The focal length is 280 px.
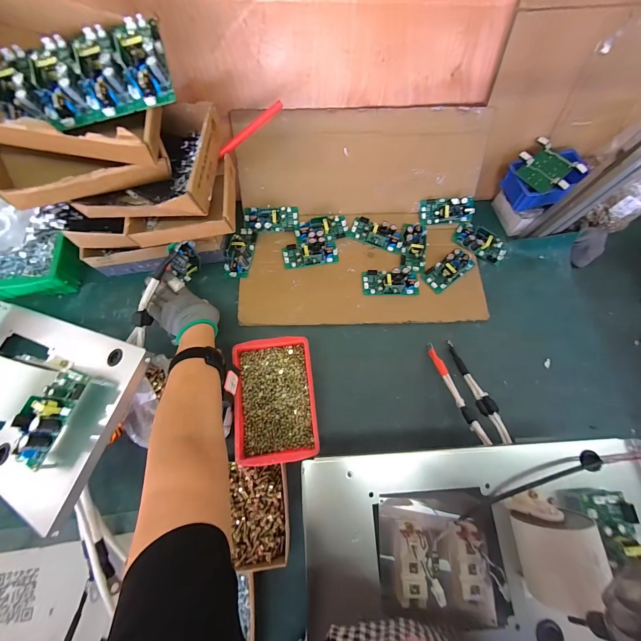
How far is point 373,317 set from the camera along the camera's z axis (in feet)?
1.918

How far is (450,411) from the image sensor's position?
516 millimetres

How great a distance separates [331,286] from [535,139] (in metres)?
0.521

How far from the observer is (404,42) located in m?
0.490

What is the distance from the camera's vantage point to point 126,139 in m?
0.367

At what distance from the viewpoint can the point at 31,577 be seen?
432 mm

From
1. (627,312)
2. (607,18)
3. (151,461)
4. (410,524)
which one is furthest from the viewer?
(627,312)

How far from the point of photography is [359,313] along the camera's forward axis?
1.917 feet

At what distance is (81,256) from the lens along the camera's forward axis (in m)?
0.545

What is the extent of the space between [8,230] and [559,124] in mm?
1049

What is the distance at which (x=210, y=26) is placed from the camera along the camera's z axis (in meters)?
0.471

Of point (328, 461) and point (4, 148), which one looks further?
point (328, 461)

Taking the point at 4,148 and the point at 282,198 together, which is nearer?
the point at 4,148

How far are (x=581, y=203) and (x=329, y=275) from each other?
1.560ft

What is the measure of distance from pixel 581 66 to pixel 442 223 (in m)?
0.333

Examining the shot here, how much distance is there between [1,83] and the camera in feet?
1.136

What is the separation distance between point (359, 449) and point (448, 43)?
0.741 metres

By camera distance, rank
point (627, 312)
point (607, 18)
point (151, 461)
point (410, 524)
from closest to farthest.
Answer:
point (151, 461) < point (410, 524) < point (607, 18) < point (627, 312)

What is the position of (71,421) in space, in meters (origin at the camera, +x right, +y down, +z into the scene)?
(-0.343, 0.140, 0.391)

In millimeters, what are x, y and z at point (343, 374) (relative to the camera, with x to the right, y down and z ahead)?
(46, 109, 574)

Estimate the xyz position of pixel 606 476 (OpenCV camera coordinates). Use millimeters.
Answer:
(405, 220, 401)

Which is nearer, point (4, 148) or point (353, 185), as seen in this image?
point (4, 148)

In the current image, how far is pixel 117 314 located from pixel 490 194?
2.836ft
